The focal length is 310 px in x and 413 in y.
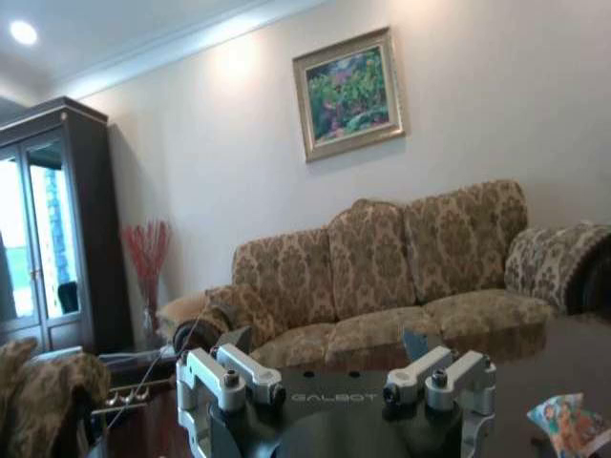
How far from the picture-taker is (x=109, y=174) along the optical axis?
9.130 ft

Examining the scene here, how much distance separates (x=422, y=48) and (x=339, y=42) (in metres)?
0.644

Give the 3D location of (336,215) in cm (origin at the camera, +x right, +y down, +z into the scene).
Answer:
(22.2, -10.3, 247.1)

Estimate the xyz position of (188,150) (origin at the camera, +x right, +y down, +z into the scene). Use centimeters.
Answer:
(-106.4, -54.4, 272.9)

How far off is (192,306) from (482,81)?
2458 millimetres

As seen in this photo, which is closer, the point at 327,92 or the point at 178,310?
the point at 178,310

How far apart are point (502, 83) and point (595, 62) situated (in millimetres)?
585

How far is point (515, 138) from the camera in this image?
2.246 meters

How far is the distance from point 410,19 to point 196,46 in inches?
71.37

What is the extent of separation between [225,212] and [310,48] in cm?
124.6

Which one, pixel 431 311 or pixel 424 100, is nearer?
pixel 431 311

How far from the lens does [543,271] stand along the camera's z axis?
1504 millimetres

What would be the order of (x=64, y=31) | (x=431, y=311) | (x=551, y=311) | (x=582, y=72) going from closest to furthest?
(x=551, y=311)
(x=431, y=311)
(x=582, y=72)
(x=64, y=31)

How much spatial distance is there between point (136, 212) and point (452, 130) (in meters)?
2.750

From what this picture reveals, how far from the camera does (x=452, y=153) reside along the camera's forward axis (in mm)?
2329

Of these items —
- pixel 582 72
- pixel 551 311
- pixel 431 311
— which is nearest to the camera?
pixel 551 311

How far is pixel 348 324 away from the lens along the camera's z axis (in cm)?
182.8

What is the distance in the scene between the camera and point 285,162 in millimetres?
2560

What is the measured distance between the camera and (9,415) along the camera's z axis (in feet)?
3.939

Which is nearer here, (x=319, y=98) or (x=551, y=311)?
(x=551, y=311)

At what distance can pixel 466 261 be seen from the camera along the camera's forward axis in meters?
1.948

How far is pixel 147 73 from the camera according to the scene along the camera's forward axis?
2821 millimetres

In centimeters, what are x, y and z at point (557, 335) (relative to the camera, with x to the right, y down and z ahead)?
(69.7, 21.8, 85.8)
